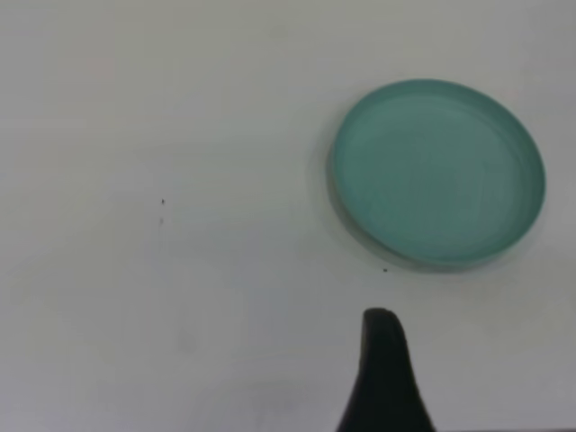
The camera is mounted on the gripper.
The plate near (438, 170) less wide than 40 cm?
=> yes
